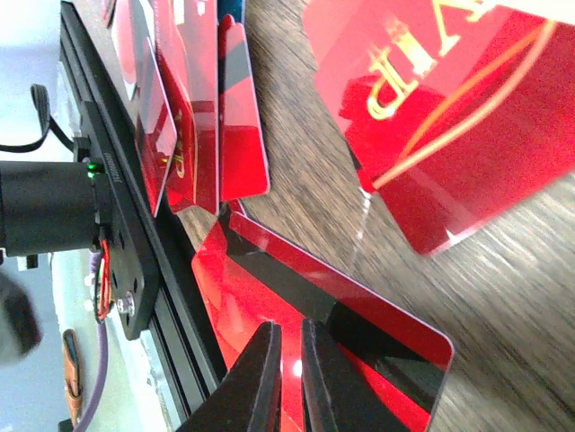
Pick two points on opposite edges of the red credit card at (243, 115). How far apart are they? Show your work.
True span ≈ 5.5 cm
Edge pixels: (241, 24), (245, 197)
Span in the image = √((245 − 241)² + (197 − 24)²) = 173 px
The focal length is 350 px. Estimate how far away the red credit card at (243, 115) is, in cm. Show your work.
Distance from the camera = focal length × true span / span in the image = 350 × 5.5 / 173 = 11.1 cm
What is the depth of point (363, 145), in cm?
8.0
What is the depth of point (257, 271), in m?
0.12
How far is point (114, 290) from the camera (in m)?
0.24
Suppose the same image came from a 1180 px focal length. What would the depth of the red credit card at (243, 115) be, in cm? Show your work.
Distance from the camera = focal length × true span / span in the image = 1180 × 5.5 / 173 = 37.5 cm
